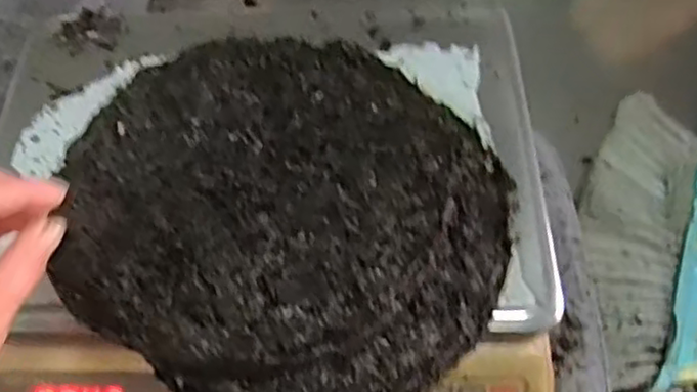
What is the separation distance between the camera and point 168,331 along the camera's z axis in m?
0.302

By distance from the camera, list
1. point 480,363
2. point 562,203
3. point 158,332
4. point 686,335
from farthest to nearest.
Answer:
1. point 686,335
2. point 562,203
3. point 480,363
4. point 158,332

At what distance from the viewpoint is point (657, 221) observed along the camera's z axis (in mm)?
669

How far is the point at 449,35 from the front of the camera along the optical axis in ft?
1.501

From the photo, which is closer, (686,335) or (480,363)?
(480,363)

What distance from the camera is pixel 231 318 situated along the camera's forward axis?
30.7cm

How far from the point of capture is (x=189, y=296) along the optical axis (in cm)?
31.2

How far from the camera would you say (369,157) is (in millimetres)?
355

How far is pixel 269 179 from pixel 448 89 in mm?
144

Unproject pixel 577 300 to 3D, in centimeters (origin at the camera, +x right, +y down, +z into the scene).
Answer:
(15.8, 7.2, 49.2)

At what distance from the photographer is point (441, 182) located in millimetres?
344

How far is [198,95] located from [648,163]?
49.7cm

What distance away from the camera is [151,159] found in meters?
0.362

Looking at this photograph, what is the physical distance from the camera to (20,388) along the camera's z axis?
37.2cm

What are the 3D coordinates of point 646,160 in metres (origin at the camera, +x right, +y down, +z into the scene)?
(0.292, -0.035, 0.712)

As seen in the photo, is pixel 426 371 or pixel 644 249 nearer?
pixel 426 371

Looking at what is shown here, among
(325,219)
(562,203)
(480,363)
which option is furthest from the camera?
(562,203)

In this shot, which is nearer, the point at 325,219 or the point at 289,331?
the point at 289,331

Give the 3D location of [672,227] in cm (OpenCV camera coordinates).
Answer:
(29.6, 3.0, 66.4)

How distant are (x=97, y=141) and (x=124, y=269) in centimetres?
8.6

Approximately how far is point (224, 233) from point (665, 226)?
0.485 metres

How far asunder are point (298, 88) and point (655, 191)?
44.3cm

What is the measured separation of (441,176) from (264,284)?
10.2 centimetres
